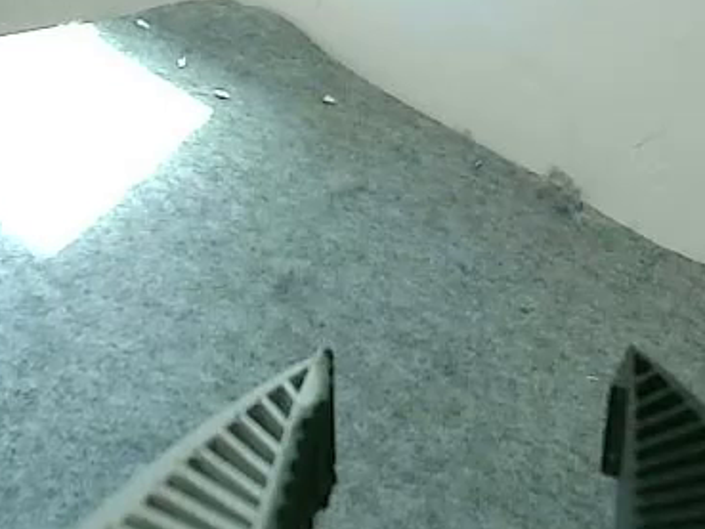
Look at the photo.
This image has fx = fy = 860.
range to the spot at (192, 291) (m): 0.358
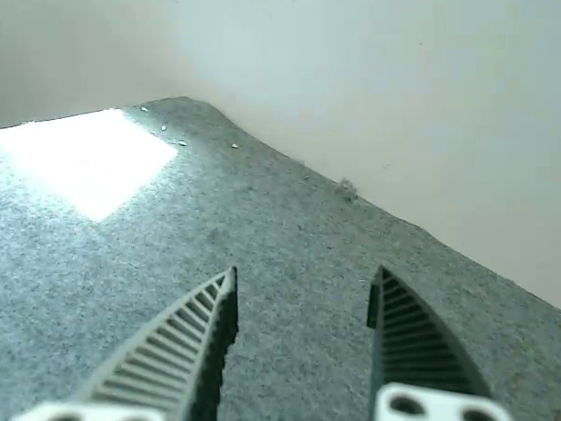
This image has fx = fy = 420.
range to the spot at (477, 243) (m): 0.499
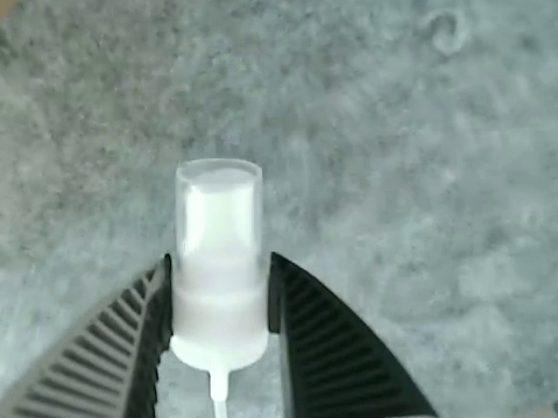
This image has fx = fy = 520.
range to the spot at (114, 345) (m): 0.097
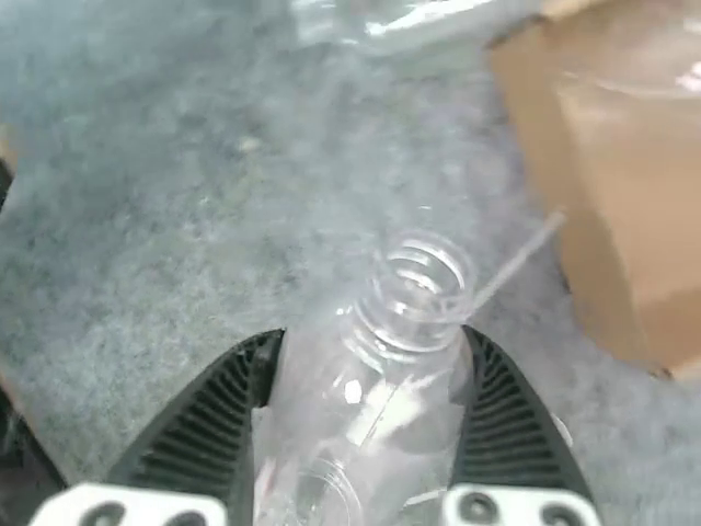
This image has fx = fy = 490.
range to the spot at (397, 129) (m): 0.218
